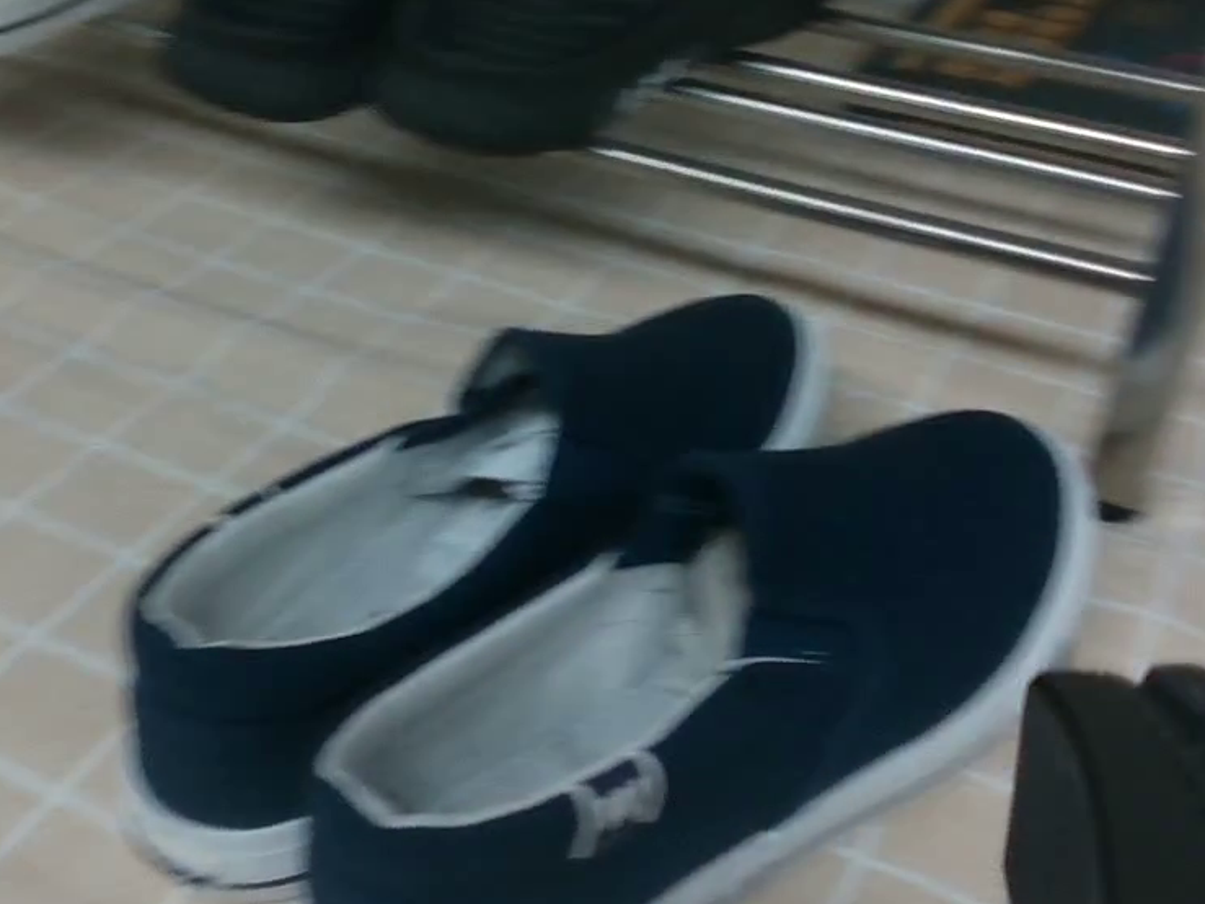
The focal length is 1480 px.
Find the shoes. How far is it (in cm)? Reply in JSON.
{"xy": [605, 593], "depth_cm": 37.4}
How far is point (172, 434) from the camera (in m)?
0.518
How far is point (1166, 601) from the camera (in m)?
0.446
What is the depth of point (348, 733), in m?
0.330
